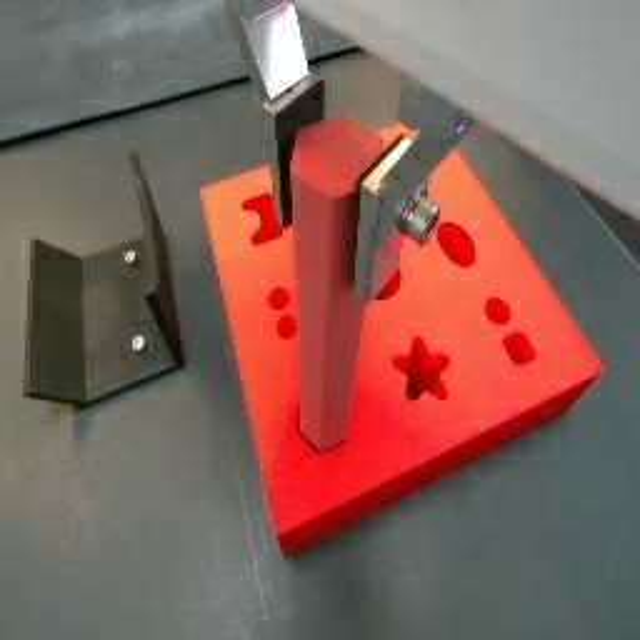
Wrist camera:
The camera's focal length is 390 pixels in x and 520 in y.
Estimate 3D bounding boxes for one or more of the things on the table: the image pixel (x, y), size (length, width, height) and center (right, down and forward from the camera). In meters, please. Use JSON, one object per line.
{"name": "black metal bracket", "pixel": [106, 323], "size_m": [0.115, 0.107, 0.066], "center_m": [-0.173, -0.019, 0.305]}

